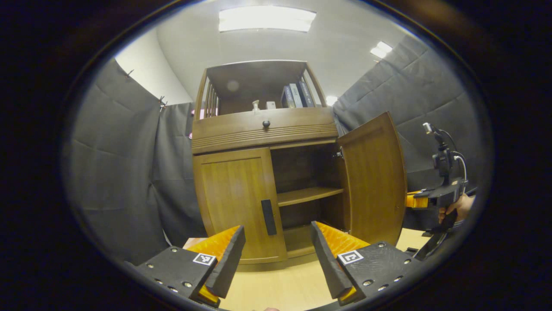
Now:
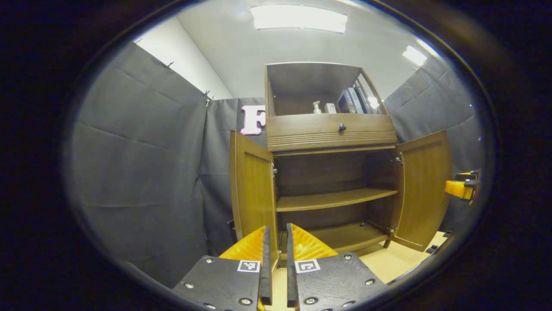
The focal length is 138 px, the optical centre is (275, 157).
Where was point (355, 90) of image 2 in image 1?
[298, 85]
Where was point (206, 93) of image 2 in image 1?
[161, 99]
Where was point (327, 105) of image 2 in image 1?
[267, 103]
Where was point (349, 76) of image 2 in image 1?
[293, 72]
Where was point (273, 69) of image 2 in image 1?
[213, 71]
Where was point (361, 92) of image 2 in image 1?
[303, 87]
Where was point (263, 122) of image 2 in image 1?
hidden
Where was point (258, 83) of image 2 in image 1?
hidden
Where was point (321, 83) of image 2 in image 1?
[264, 82]
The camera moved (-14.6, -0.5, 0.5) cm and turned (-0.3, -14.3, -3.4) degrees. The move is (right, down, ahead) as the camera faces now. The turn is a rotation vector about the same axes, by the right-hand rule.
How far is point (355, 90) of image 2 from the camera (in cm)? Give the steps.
Match in image 1: (298, 85)
Lens distortion: too large to triangulate
Estimated depth ~ 65.1 cm
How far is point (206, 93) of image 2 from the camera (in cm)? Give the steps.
Match in image 1: (161, 99)
Lens distortion: too large to triangulate
Estimated depth ~ 115.3 cm
